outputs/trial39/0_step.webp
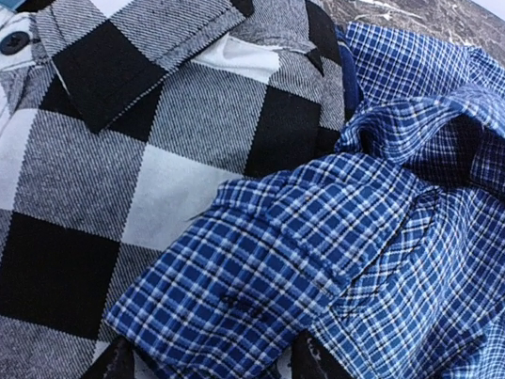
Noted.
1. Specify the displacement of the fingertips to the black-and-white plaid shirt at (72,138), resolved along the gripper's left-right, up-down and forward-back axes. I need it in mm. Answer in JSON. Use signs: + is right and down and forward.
{"right_mm": -46, "down_mm": -59, "forward_mm": 31}
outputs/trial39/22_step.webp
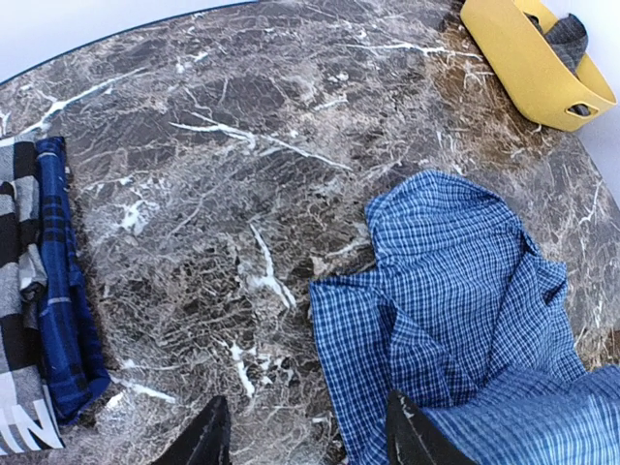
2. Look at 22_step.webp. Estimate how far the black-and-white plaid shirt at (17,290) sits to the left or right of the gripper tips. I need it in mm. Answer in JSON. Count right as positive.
{"right_mm": -188}
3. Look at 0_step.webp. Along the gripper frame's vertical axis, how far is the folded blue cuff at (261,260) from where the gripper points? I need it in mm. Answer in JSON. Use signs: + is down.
{"down_mm": -28}
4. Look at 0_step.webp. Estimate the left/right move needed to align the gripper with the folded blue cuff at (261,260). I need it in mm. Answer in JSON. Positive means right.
{"right_mm": 14}
